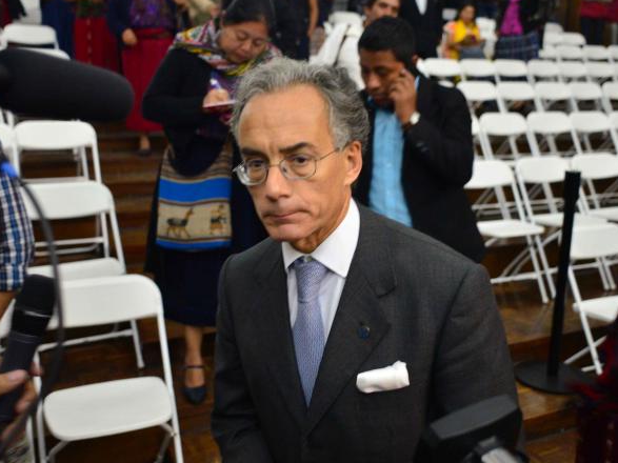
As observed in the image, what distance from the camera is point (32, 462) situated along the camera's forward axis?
2391 millimetres

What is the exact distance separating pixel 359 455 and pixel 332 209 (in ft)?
1.51

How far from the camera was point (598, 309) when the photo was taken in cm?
337

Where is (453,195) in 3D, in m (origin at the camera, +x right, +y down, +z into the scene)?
(0.52, -0.13, 2.47)

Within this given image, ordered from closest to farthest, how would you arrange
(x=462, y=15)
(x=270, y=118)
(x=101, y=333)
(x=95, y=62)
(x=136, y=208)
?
(x=270, y=118)
(x=101, y=333)
(x=136, y=208)
(x=95, y=62)
(x=462, y=15)

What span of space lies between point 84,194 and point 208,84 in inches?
46.4

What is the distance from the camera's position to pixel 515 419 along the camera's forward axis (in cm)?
70

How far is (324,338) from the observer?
133cm

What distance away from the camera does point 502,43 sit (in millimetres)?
7928

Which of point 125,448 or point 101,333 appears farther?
point 101,333

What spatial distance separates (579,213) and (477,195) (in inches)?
34.4

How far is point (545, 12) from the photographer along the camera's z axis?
8.22 metres

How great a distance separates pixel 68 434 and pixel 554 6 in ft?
27.5

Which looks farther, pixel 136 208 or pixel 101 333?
pixel 136 208

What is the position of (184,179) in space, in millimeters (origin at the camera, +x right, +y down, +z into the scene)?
(-487, -205, 2721)

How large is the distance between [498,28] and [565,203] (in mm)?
6132

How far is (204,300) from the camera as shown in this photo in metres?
2.90

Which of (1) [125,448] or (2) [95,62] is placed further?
(2) [95,62]

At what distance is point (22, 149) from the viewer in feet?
15.6

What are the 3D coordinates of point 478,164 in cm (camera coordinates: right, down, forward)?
(112, -44, 450)

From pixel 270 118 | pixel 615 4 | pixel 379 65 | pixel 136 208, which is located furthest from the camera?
pixel 615 4

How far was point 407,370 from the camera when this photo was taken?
1249 millimetres

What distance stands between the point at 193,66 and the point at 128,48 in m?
2.61
